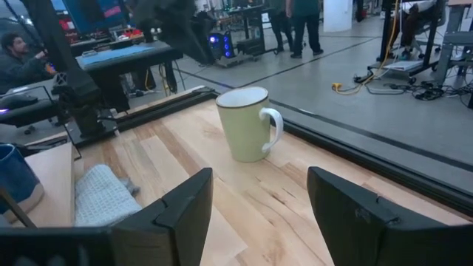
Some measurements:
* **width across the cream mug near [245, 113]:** 101 mm
